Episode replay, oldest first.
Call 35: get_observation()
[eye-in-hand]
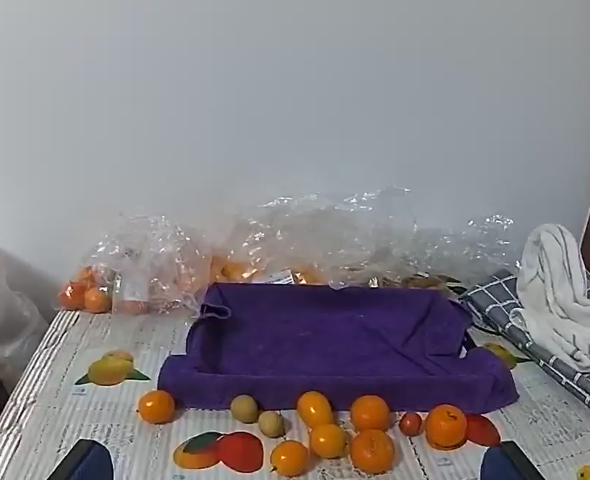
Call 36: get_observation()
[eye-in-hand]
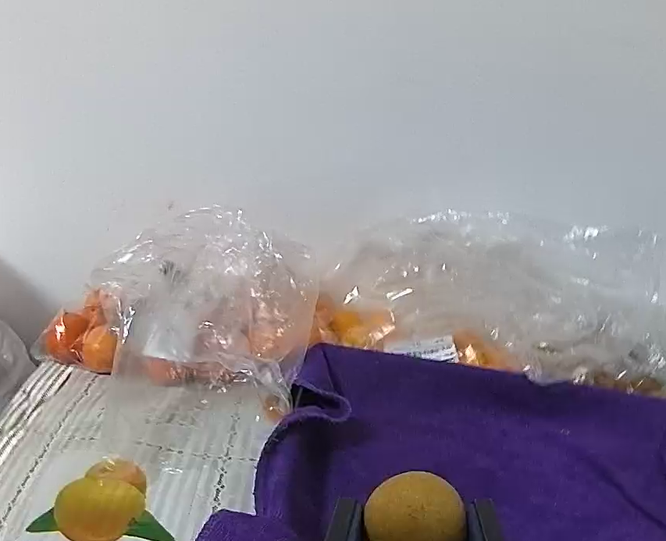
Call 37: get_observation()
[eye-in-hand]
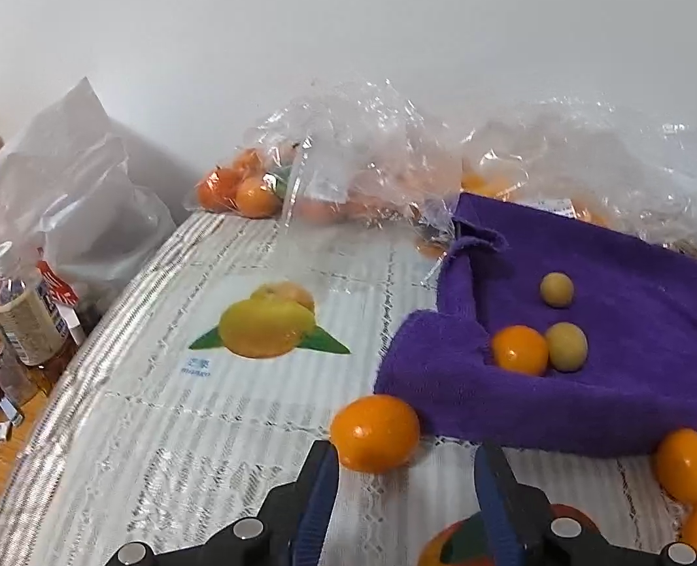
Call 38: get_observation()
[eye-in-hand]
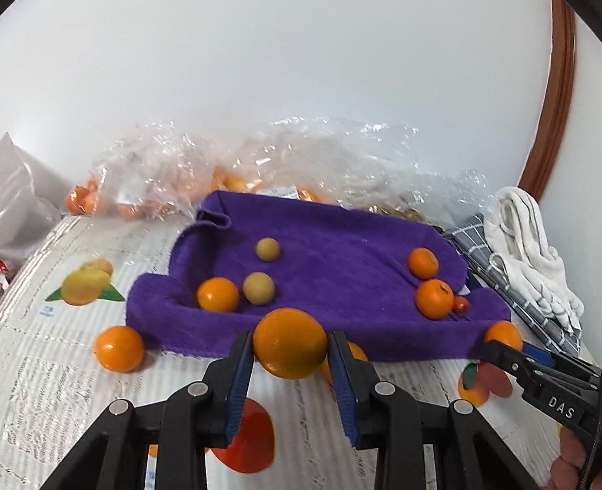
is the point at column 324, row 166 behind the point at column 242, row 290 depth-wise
Yes.
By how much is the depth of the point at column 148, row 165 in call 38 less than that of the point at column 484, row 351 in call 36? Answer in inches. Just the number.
3
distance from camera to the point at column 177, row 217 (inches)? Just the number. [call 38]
12
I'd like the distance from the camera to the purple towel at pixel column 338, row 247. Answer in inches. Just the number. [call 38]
13
